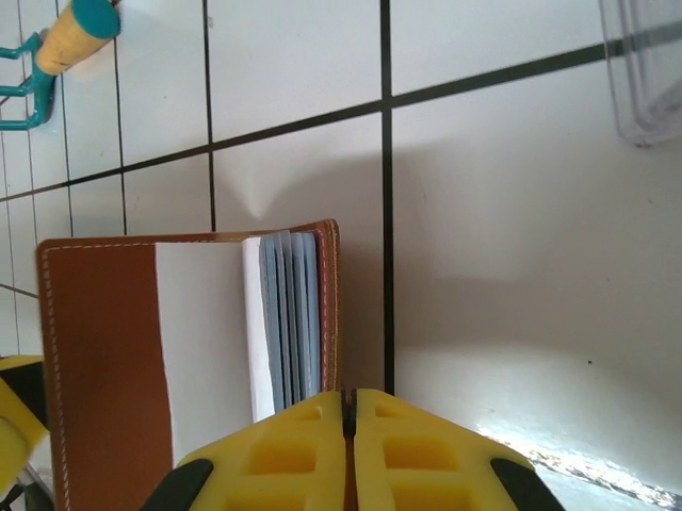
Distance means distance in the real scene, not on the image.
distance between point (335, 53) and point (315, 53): 10 millimeters
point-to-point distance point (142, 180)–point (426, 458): 232 millimeters
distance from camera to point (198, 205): 207 millimeters
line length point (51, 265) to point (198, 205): 87 millimeters
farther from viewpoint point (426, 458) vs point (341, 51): point (341, 51)
